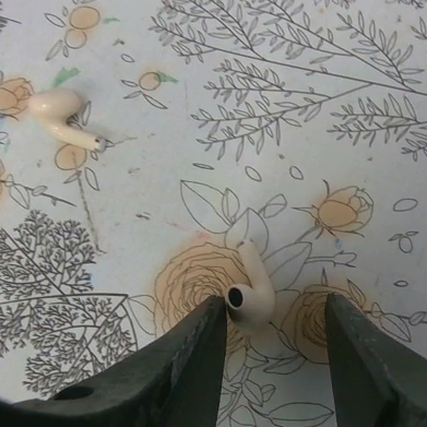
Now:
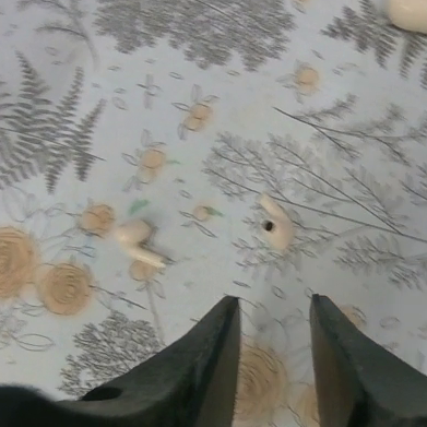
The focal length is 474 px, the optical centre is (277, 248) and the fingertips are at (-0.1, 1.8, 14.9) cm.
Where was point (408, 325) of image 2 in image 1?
out of view
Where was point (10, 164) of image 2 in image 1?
out of view
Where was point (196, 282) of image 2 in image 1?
[142, 167]
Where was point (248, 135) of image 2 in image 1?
out of view
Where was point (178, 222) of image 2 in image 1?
[119, 93]
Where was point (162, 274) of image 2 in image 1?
[97, 160]
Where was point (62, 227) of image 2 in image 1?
out of view
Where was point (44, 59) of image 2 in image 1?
out of view
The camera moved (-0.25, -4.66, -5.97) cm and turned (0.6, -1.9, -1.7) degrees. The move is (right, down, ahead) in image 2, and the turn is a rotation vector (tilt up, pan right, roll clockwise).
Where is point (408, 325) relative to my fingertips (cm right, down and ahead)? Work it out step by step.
Same point in image 1: out of view, so can't triangulate
Depth ≈ 22.0 cm
Right of the camera = (x - centre x) × depth / focal length = (408 - 277) × 22.0 / 474 = 6.1 cm
Down from the camera = (y - centre y) × depth / focal length = (325 - 248) × 22.0 / 474 = 3.6 cm
Offset = (right, down, depth) - fingertips = (6.1, 3.6, 22.0) - (-0.1, 1.8, 14.9) = (6.2, 1.8, 7.1) cm
Would closing now pinch that exact spot? no
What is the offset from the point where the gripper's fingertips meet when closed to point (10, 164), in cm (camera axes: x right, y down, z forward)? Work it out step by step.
Same point in image 1: out of view, so can't triangulate
Depth ≈ 26.6 cm
Right of the camera = (x - centre x) × depth / focal length = (10 - 277) × 26.6 / 474 = -15.0 cm
Down from the camera = (y - centre y) × depth / focal length = (164 - 248) × 26.6 / 474 = -4.7 cm
Offset = (right, down, depth) - fingertips = (-15.0, -4.7, 26.6) - (-0.1, 1.8, 14.9) = (-14.9, -6.5, 11.7) cm
Would closing now pinch that exact spot? no
